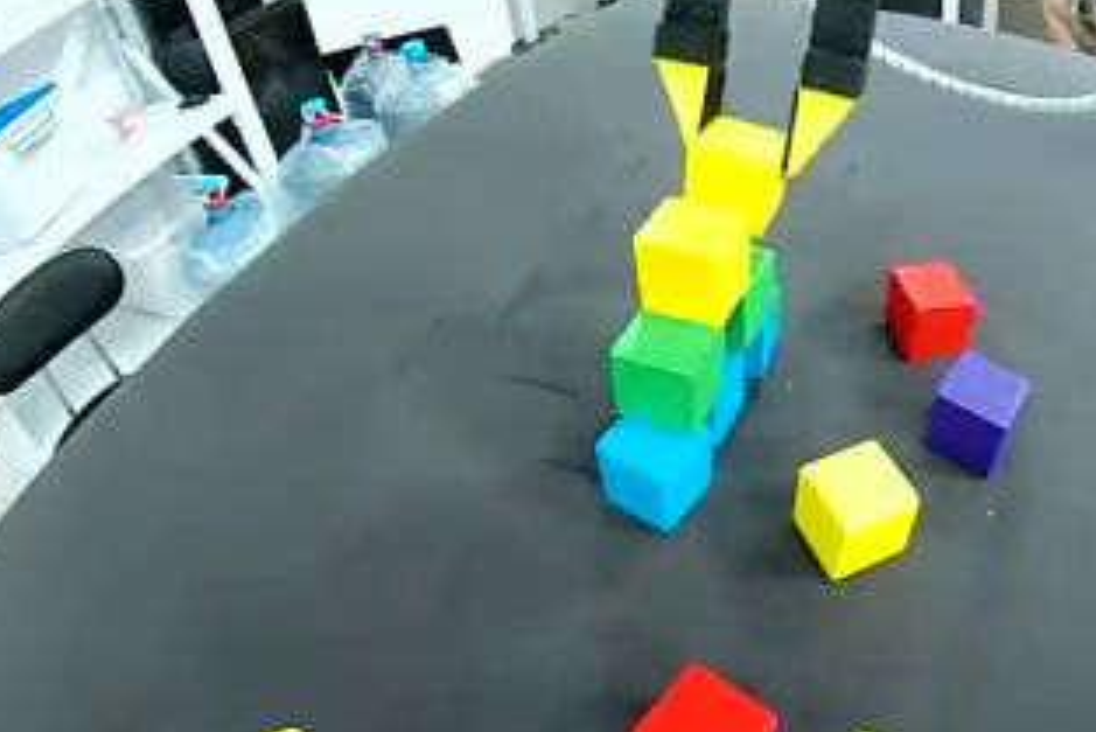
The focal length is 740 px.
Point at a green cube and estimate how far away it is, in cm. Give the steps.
Position in the image: (667, 369)
Opposite edges: (612, 360), (718, 385)
Size in the image = √((718 − 612)² + (385 − 360)²) = 109 px
True size ≈ 3.6 cm
Depth = focal length × true size / size in the image = 740 × 3.6 / 109 = 24.4 cm
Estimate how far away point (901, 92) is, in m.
0.482
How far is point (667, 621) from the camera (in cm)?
24.4
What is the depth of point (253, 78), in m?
1.506
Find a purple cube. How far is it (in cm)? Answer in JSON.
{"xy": [978, 404], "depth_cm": 24.1}
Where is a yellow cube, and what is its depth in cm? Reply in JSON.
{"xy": [856, 495], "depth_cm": 22.7}
